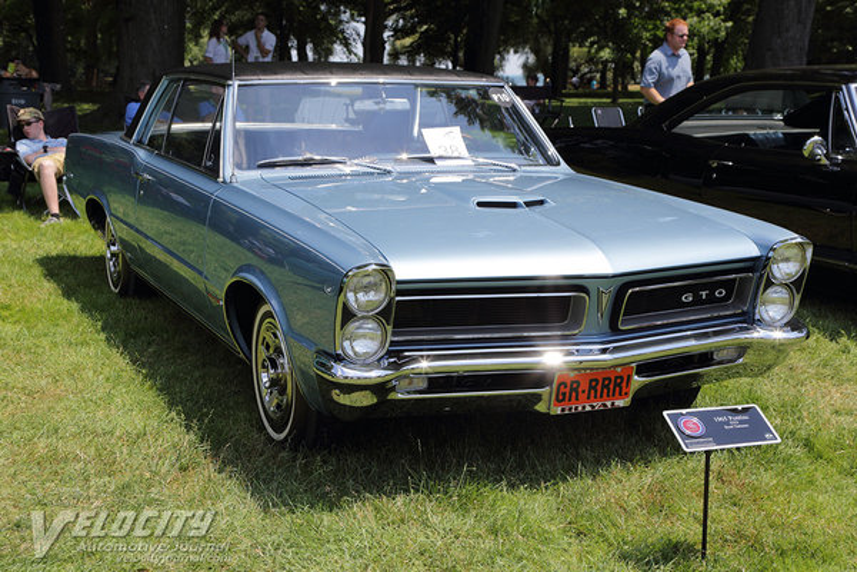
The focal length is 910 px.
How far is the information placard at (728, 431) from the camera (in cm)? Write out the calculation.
Edges: (672, 432), (771, 424)
Actual size ≈ 32.1 cm
Apparent size = √((771 − 672)² + (432 − 424)²) = 99 px
Distance from the camera = focal length × actual size ÷ apparent size = 910 × 32.1 ÷ 99 = 295.1 cm
